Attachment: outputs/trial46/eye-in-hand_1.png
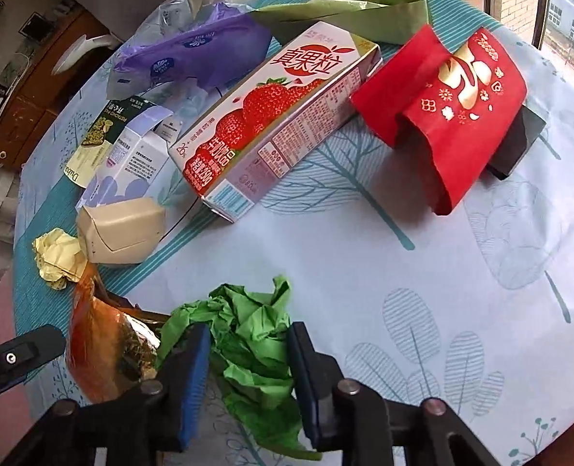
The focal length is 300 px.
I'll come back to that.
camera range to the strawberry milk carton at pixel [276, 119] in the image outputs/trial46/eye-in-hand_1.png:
0.145 m
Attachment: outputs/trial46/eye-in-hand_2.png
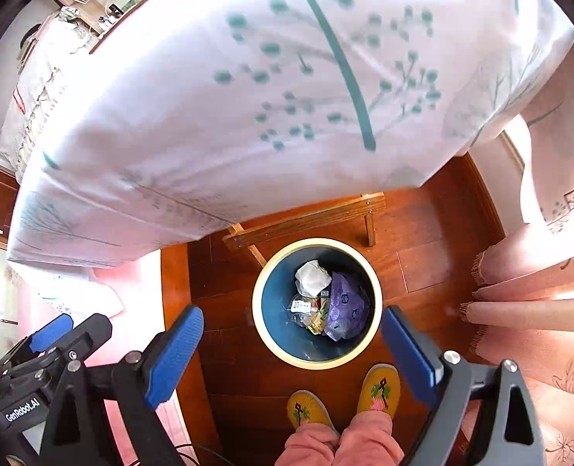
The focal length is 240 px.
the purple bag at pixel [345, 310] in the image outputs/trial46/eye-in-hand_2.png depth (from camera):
0.485 m
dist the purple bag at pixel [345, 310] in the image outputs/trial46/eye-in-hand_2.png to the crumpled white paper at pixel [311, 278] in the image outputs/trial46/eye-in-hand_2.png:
0.104 m
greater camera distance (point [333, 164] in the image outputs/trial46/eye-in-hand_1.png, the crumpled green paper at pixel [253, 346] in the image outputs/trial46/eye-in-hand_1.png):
point [333, 164] in the image outputs/trial46/eye-in-hand_1.png
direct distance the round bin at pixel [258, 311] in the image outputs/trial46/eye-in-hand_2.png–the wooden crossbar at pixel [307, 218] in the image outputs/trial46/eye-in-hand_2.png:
0.237 m
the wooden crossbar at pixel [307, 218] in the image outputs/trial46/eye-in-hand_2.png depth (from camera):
0.545 m
